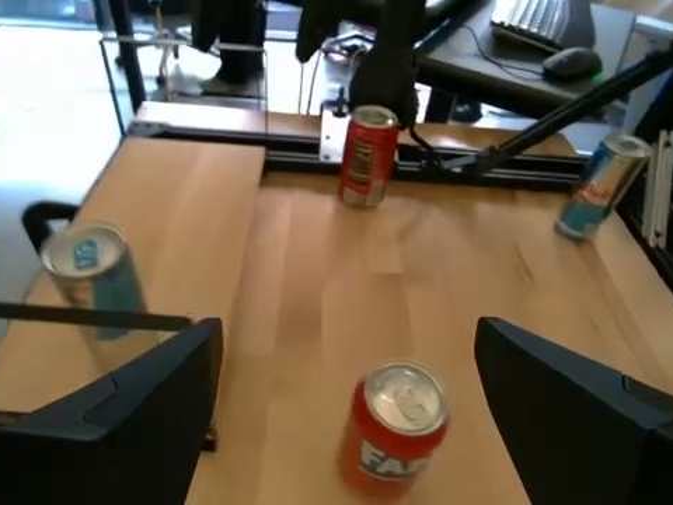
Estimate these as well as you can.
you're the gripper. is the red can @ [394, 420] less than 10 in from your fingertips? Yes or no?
Yes.
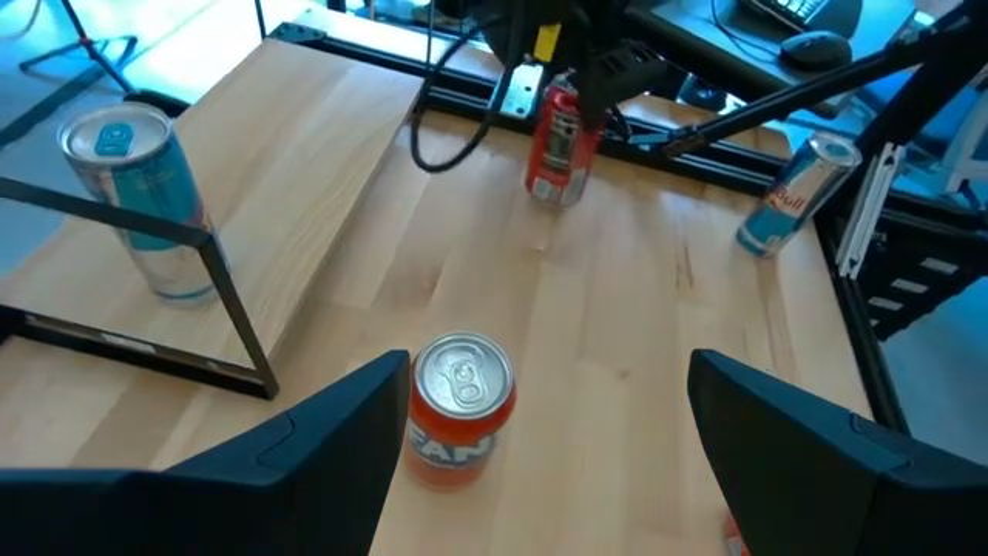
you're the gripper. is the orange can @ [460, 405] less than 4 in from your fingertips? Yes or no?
No.
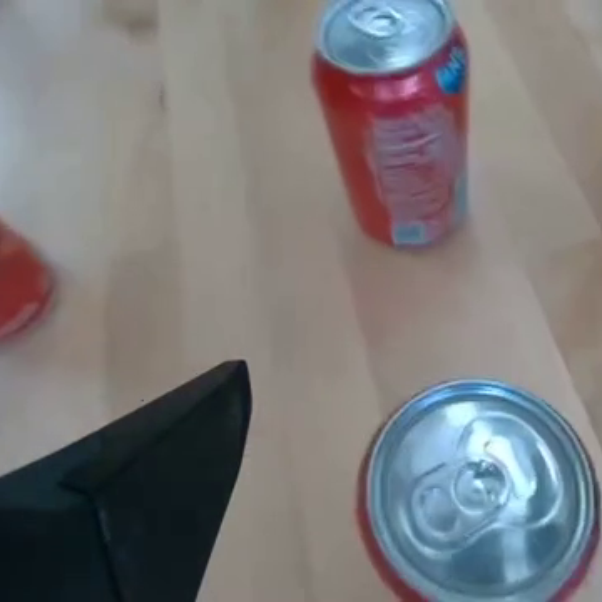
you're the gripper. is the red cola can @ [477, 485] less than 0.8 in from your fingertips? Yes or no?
No.
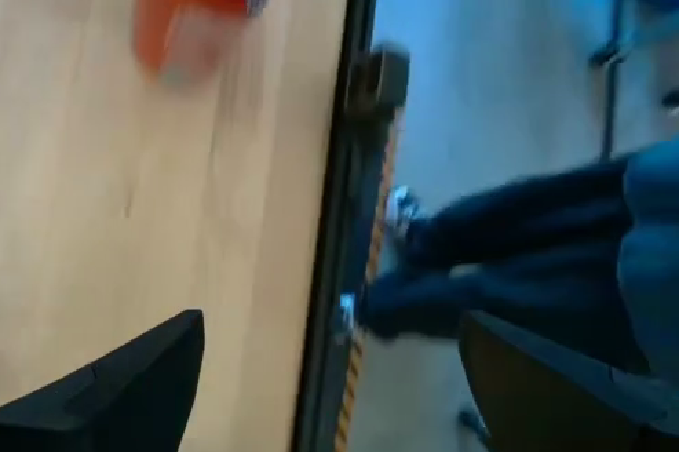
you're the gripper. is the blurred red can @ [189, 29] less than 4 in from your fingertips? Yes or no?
No.
